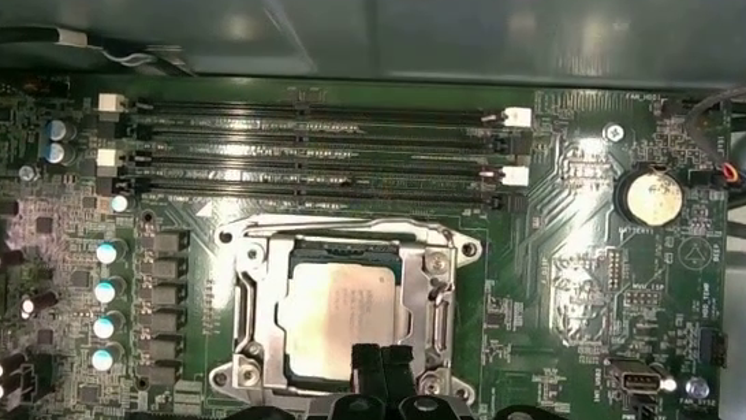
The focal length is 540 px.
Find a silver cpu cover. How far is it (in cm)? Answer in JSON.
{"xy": [433, 298], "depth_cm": 20.2}
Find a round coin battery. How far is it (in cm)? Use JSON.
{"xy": [652, 194], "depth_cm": 19.8}
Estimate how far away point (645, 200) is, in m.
0.198
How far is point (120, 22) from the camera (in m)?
0.154
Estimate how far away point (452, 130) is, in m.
0.205
